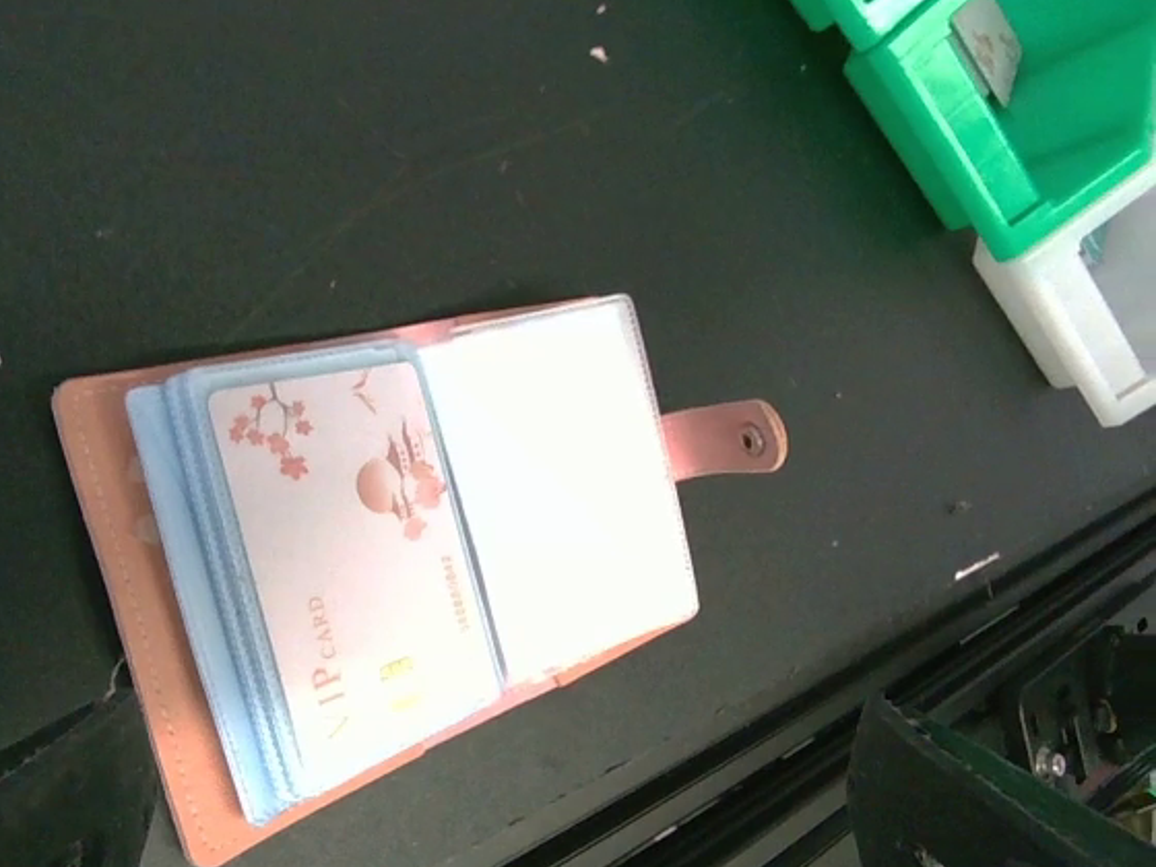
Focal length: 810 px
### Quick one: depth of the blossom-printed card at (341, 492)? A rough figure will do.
About 18 cm

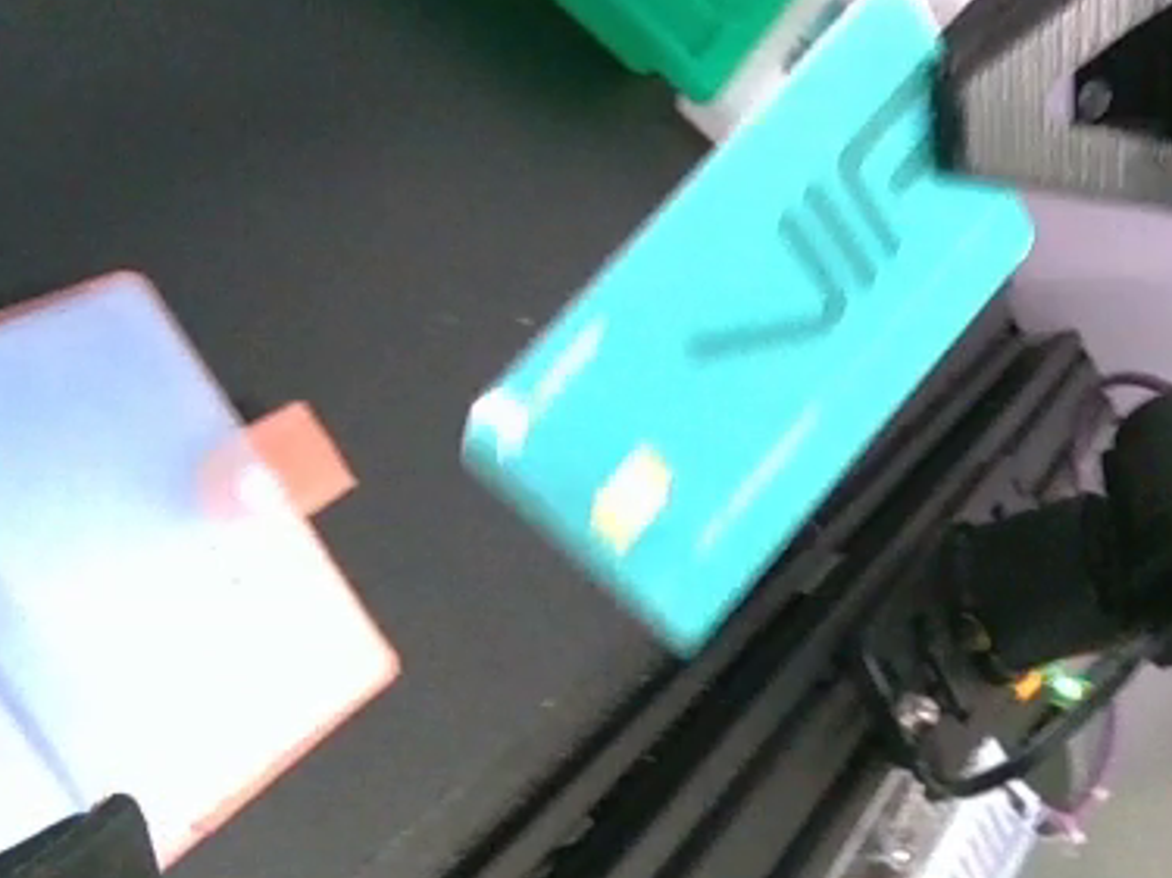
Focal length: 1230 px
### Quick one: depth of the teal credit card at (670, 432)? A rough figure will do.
About 16 cm

